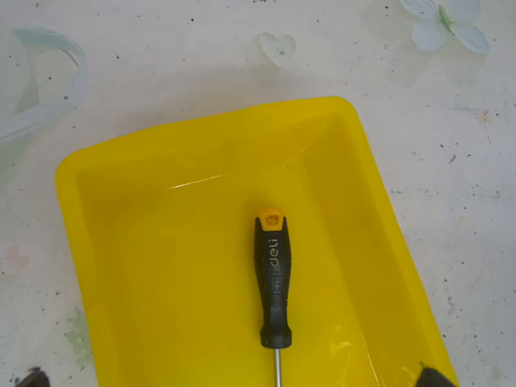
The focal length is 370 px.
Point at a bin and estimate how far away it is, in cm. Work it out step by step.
Pixel: (90, 266)
Edge pixels: (95, 366), (427, 298)
Size in pixels = √((427 - 95)² + (366 - 298)²) = 339 px
Physical size ≈ 18.0 cm
Depth = focal length × physical size / size in pixels = 370 × 18.0 / 339 = 19.6 cm
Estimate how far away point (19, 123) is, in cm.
26.8
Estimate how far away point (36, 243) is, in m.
0.25
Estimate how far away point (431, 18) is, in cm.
37.9
